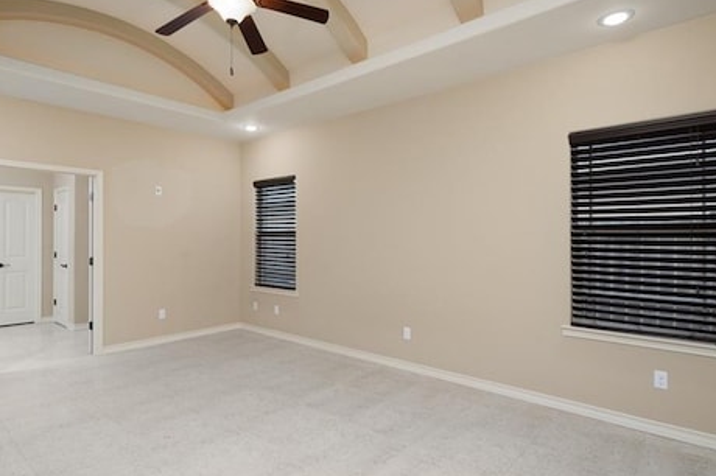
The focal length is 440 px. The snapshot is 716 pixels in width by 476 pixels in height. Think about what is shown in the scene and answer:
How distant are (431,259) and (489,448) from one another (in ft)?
6.08

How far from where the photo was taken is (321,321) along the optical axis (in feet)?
17.2

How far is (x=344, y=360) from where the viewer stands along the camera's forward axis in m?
4.75

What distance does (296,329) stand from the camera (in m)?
5.56

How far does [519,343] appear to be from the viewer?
3.64m

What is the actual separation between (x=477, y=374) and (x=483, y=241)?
1181mm

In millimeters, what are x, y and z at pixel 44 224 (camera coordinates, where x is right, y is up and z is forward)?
(-4993, 210, 6815)

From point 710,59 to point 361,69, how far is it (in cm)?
246

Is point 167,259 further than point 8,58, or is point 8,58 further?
point 167,259

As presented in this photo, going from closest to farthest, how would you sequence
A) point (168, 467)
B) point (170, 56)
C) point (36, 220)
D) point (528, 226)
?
1. point (168, 467)
2. point (528, 226)
3. point (170, 56)
4. point (36, 220)

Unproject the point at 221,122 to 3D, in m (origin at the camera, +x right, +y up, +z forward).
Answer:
(-1.69, 1.44, 5.36)

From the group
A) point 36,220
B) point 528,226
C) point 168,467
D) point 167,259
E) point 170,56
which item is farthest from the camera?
point 36,220

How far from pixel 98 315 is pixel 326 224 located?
2.81 m

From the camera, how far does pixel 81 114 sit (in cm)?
485

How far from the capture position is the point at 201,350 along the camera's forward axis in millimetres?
5060

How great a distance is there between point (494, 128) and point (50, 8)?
13.4ft

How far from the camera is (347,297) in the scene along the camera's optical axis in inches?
196

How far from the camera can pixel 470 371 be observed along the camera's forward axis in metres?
3.95

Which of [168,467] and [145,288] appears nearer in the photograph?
[168,467]

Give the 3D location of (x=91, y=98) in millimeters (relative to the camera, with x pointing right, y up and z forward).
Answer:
(-2748, 1431, 4421)

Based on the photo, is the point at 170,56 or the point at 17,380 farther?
the point at 170,56

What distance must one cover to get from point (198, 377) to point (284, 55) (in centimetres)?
334

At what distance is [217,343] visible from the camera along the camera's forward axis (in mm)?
5433
